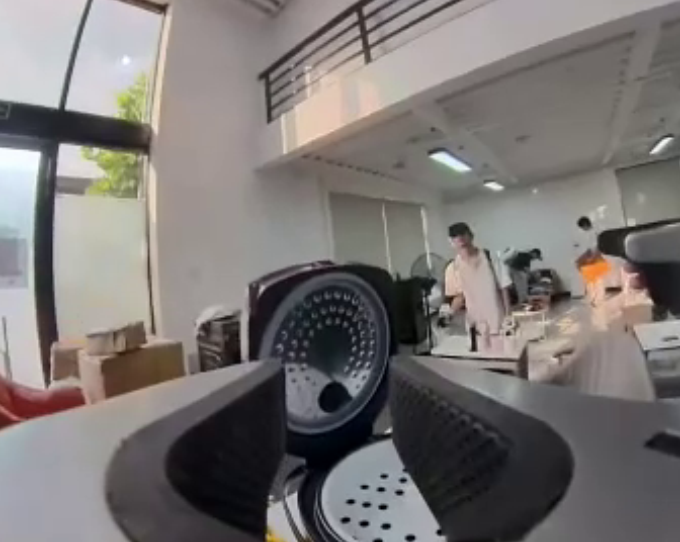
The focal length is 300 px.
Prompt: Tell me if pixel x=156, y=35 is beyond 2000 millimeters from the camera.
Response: yes

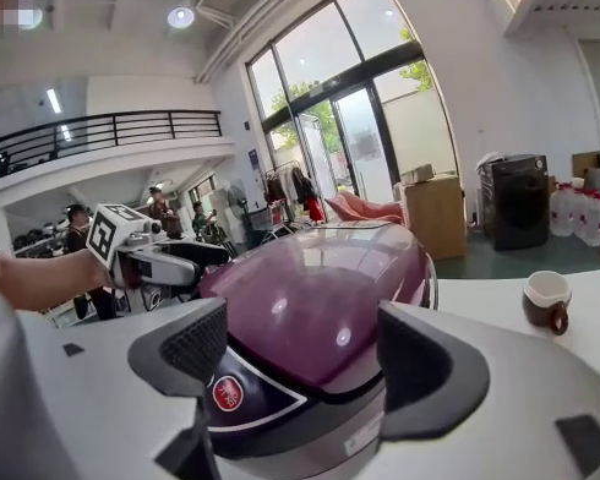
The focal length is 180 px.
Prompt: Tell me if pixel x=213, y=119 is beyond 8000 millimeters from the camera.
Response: no

